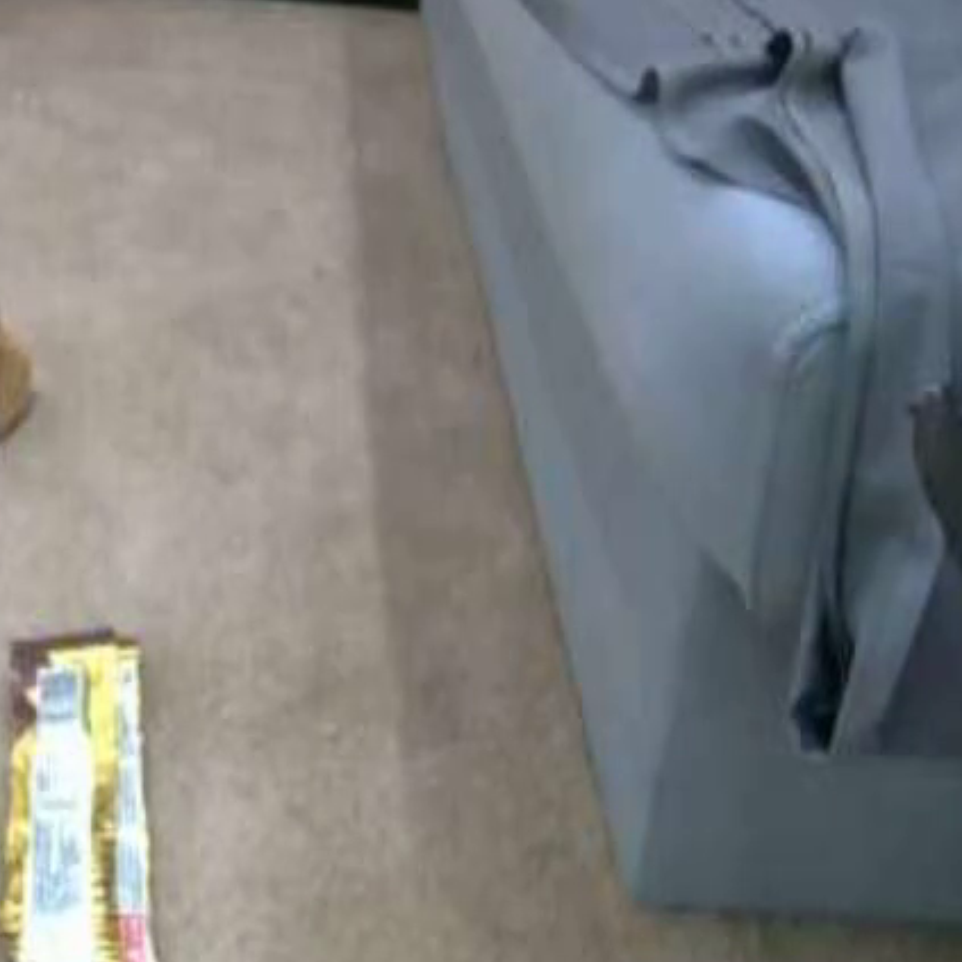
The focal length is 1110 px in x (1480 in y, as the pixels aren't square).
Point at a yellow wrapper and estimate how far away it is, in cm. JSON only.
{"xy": [80, 833], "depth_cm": 58.4}
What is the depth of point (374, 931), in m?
0.567
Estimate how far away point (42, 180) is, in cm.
123.7
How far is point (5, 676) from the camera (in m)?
0.675
